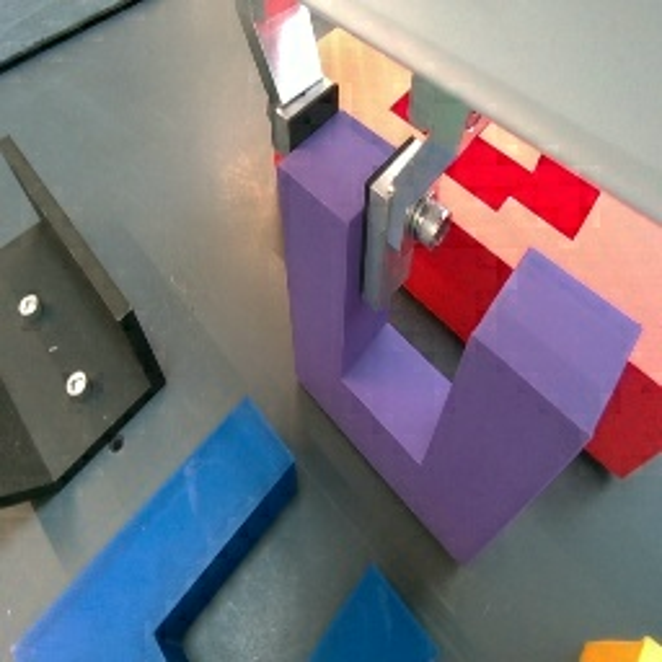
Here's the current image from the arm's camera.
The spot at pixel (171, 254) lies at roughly 24.1 centimeters from the camera.
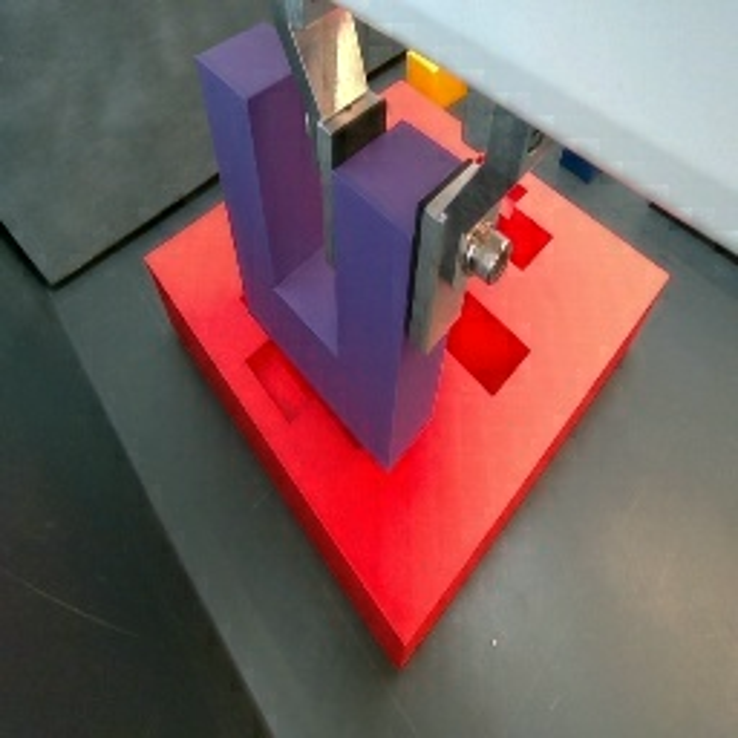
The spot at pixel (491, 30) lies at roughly 6.8 centimeters from the camera.
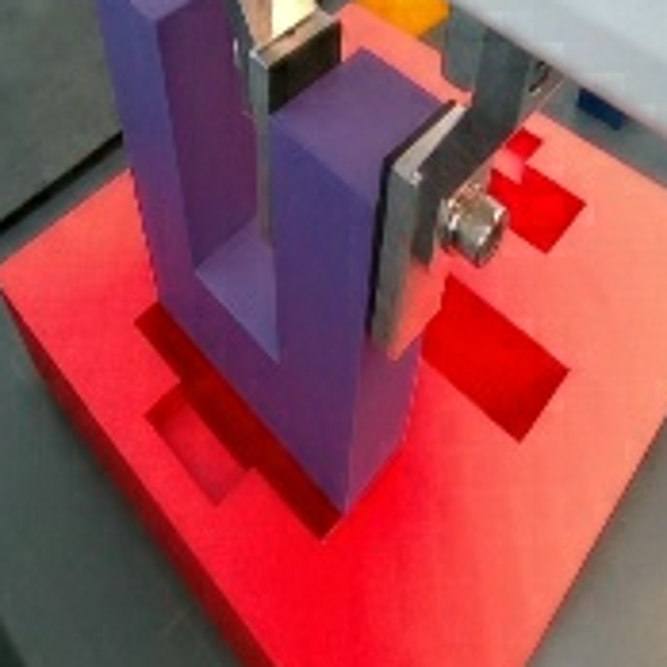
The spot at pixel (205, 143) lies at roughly 18.2 centimeters from the camera.
